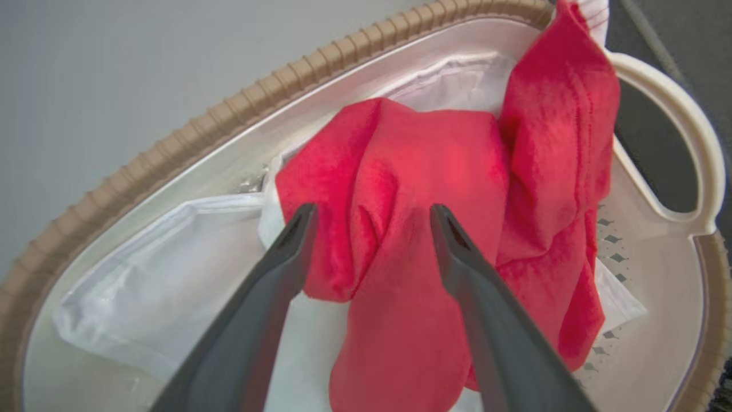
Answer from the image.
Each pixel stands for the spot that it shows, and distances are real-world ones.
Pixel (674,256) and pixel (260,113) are 23 centimeters apart.
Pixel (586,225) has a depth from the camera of 17 centimeters.
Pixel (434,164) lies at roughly 12 centimeters from the camera.
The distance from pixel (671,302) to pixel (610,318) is 4 centimeters.
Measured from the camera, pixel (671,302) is 15 centimeters away.
